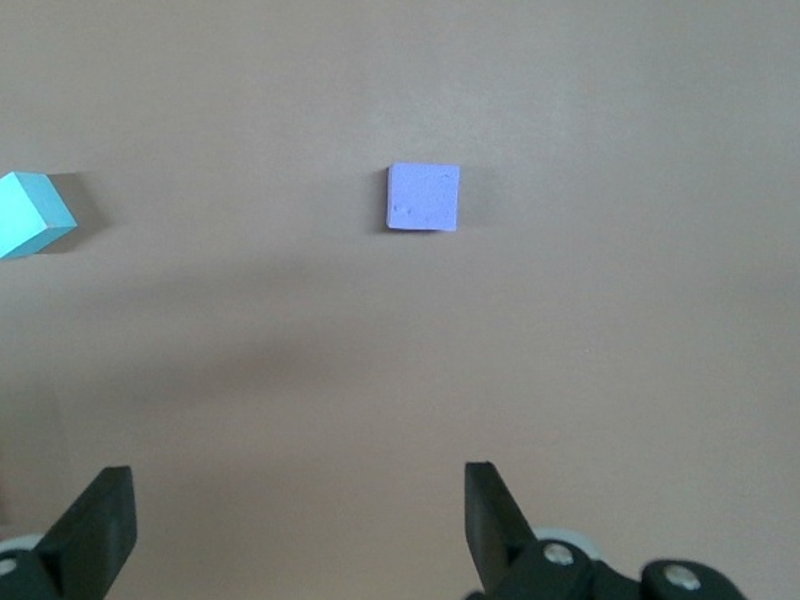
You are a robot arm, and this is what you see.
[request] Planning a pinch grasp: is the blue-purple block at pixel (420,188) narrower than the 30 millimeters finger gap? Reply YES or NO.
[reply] NO.
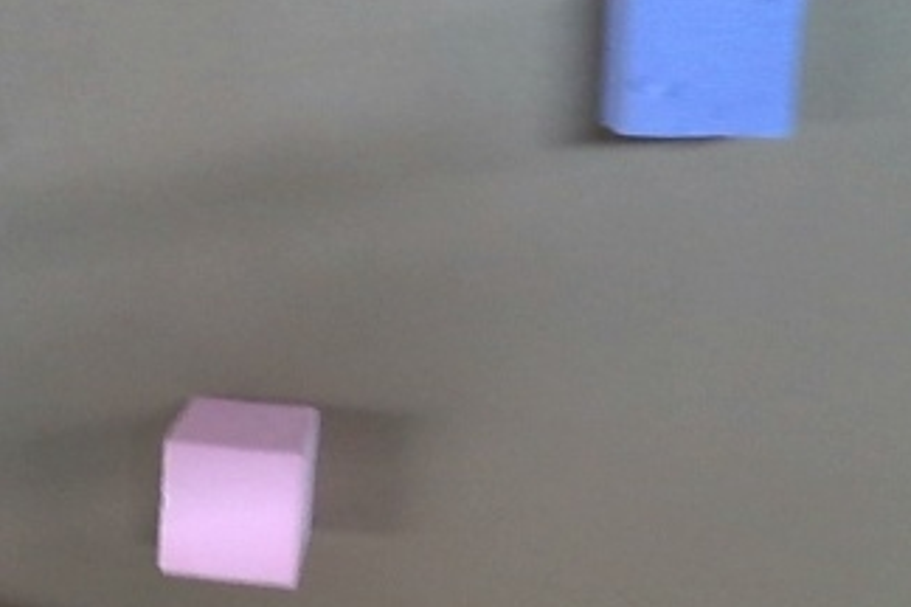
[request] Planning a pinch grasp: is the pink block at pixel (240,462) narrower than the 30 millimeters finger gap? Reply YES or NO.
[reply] NO.
